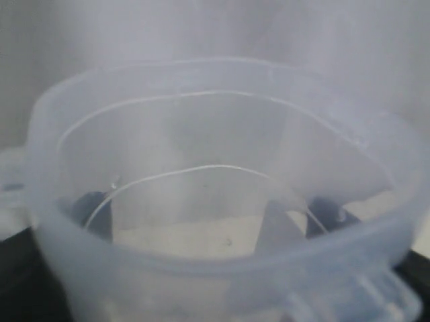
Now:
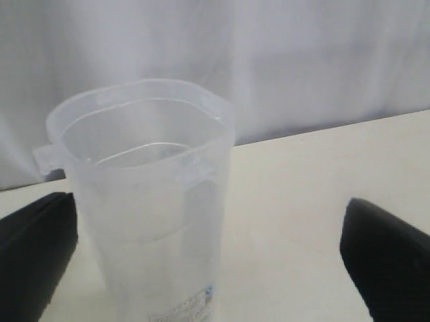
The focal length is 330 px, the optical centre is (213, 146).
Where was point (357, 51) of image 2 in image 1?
out of view
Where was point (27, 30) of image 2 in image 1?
[12, 65]
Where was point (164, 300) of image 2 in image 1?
out of view
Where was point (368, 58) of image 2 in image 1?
out of view
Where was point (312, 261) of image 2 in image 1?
out of view
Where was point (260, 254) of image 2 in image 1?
out of view
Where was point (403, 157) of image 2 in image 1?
out of view
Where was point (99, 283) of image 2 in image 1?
out of view
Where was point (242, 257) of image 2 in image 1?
out of view
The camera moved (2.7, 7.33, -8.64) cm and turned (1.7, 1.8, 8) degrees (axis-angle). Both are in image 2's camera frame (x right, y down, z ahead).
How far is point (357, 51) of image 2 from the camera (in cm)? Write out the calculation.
Same point in image 1: out of view, so can't triangulate
Depth by eye ≈ 42.6 cm
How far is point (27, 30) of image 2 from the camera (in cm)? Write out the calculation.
Same point in image 1: (12, 65)
Lens distortion: small
Corrected for the turn = (12, 65) rotated by (-1.7, -1.8, -8) degrees = (-10, 104)
Disparity in y = 104 - 30 = 74 px
Pixels from centre = 104 - 146 = -42 px
Depth = (focal length * move down - pixels from centre * move ahead) / disparity = (330 * 7.33 - (-42) * (-8.64)) / 74 = (2418.9 - 362.88) / 74 = 2056.02 / 74 = 27.8 cm
